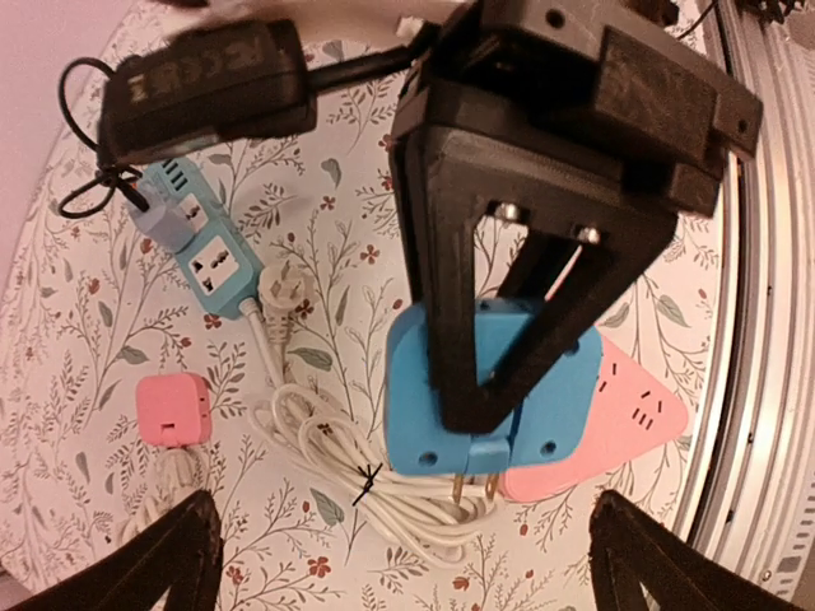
Q: Is the gripper going to be short of the blue power strip @ column 541, row 433 even after moving 2 cm in the direction it points?
A: Yes
Q: how much to nudge the hand left or right for the blue power strip @ column 541, row 433
A: 4.3 cm right
Q: how much do we shift the wrist sideways to center the fingers on the pink triangular power strip @ column 634, row 416
A: 14.3 cm right
Q: Going 6 cm along the direction the fingers point: short of the pink triangular power strip @ column 634, row 416 still?
A: Yes
